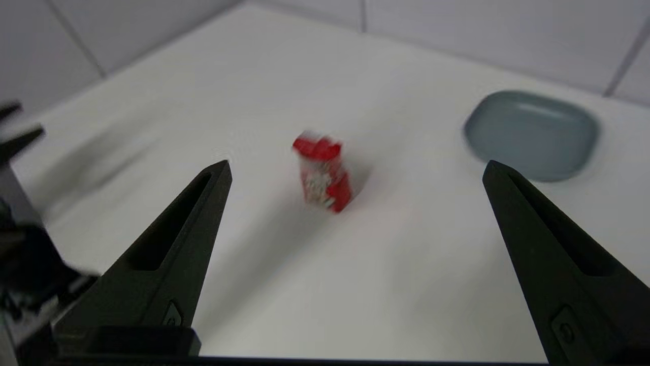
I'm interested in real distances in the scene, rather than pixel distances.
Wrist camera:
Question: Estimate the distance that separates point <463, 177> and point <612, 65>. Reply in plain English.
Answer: Around 248 mm.

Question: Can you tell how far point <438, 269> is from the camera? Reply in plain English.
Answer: I'd estimate 308 mm.

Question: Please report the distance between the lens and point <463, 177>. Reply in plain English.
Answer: About 378 mm from the camera.

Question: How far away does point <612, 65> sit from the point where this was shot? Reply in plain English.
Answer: Close to 411 mm.

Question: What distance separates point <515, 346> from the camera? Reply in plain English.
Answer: The camera is 256 mm from point <515, 346>.

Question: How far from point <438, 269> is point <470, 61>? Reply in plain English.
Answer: 385 mm or so.

